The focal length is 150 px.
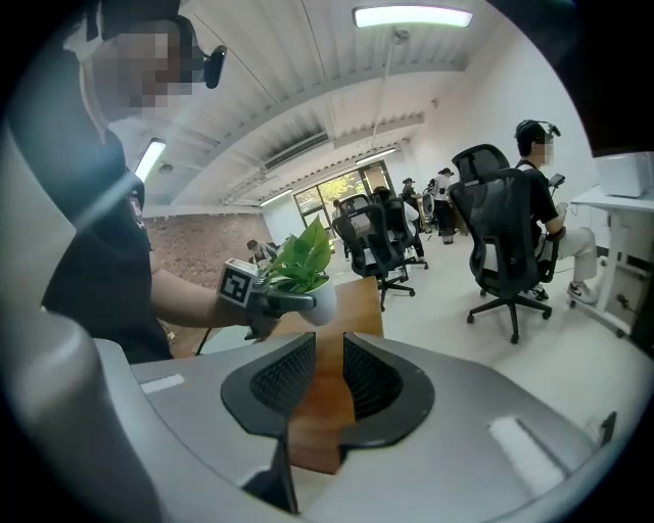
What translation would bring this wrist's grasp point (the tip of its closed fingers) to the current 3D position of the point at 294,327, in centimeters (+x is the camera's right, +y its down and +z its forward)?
(-10.0, 17.4, 35.8)

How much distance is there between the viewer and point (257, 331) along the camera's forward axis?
10.51 inches

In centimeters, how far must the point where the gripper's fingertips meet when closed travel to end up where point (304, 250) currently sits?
19.3

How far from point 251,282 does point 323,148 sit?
3383 mm

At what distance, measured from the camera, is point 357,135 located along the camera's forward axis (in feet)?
9.976

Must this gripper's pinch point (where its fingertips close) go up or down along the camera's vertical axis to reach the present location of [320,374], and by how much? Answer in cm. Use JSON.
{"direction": "down", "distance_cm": 17.4}

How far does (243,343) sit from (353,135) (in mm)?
4168

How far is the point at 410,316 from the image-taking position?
1.293 m

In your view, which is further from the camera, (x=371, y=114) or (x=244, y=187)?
(x=244, y=187)

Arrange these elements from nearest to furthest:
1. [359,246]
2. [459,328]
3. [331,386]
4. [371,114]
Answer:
1. [331,386]
2. [459,328]
3. [359,246]
4. [371,114]

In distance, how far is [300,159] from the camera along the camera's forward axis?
9.648ft

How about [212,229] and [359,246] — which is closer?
[359,246]

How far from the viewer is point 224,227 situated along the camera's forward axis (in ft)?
12.098

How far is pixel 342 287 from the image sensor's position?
25.30 inches

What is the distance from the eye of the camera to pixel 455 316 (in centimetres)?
103.6

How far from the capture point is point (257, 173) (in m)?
3.242

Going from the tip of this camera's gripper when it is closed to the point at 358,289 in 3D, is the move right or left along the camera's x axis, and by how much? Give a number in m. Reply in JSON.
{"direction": "right", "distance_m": 0.120}

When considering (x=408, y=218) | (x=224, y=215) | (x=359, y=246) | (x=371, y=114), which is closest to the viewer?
(x=359, y=246)

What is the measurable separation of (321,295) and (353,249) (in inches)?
52.08

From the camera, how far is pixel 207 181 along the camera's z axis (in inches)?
102.04

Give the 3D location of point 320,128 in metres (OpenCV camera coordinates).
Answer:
(-0.155, -2.534, 2.532)

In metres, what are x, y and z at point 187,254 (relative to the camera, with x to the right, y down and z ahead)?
(-2.859, -0.035, 2.505)

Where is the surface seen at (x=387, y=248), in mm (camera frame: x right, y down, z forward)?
(561, -74, 1400)

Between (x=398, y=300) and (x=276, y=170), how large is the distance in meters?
3.319

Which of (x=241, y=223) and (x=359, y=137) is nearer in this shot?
(x=359, y=137)

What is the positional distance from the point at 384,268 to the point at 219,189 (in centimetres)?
404.8

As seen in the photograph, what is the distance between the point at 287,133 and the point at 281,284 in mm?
3205
